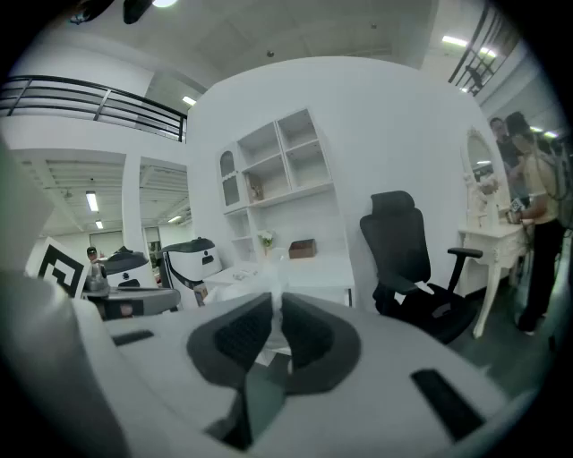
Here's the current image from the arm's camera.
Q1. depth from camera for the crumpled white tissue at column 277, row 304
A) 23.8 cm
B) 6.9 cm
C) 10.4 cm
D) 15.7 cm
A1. C) 10.4 cm

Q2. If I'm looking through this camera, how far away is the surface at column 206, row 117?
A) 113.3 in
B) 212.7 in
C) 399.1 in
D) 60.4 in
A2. D) 60.4 in

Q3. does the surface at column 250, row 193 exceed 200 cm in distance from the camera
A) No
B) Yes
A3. A) No

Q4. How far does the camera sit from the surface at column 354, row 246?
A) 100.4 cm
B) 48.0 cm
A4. A) 100.4 cm

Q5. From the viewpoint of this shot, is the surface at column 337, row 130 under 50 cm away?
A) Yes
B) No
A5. B) No

